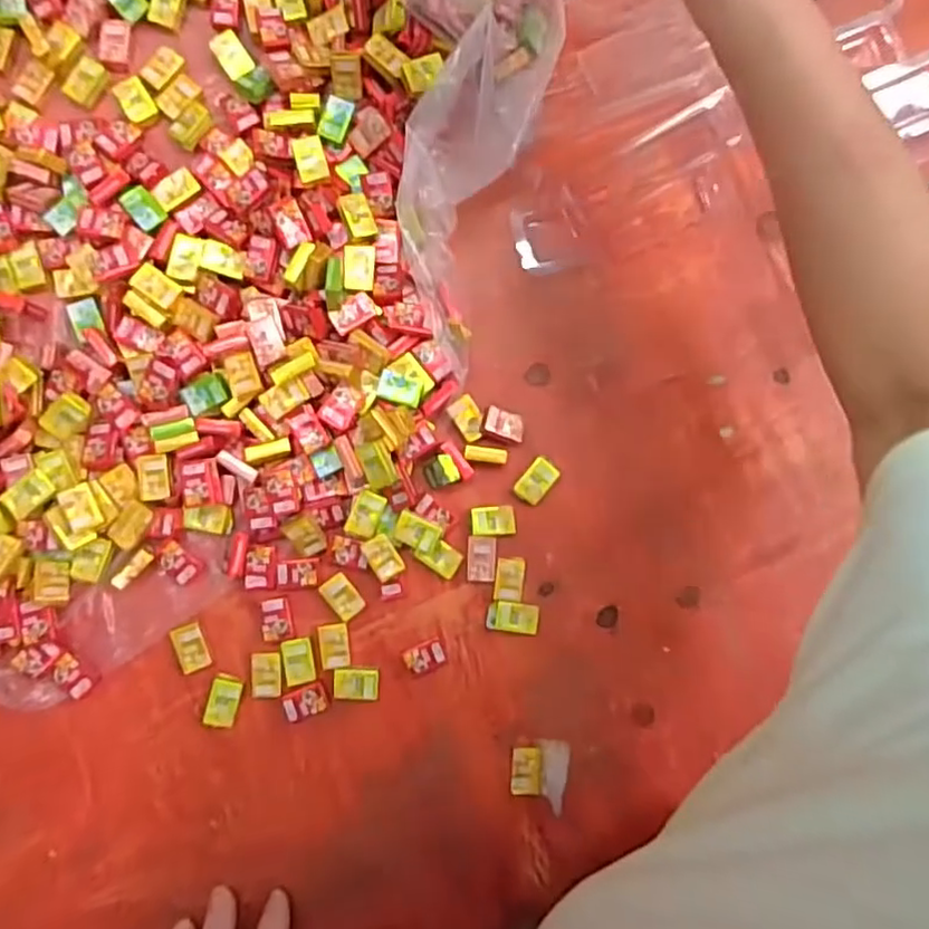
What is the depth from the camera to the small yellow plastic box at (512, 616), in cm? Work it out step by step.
Edges: (486, 615), (539, 622)
Physical size across the view ~ 3.2 cm
Apparent size = sqrt((539 - 486)**2 + (622 - 615)**2) = 53 px
Focal length ~ 690 px
Depth = focal length * physical size / apparent size = 690 * 3.2 / 53 = 41.7 cm
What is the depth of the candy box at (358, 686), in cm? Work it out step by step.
Edges: (332, 684), (379, 684)
Physical size across the view ~ 2.7 cm
Apparent size = 379 - 332 = 47 px
Depth = focal length * physical size / apparent size = 690 * 2.7 / 47 = 39.6 cm
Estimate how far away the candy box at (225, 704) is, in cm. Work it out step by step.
Edges: (229, 675), (215, 728)
Physical size across the view ~ 3.2 cm
Apparent size = sqrt((229 - 215)**2 + (728 - 675)**2) = 55 px
Depth = focal length * physical size / apparent size = 690 * 3.2 / 55 = 40.1 cm
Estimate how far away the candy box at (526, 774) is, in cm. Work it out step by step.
Edges: (526, 745), (526, 796)
Physical size across the view ~ 3.0 cm
Apparent size = 796 - 745 = 51 px
Depth = focal length * physical size / apparent size = 690 * 3.0 / 51 = 40.6 cm
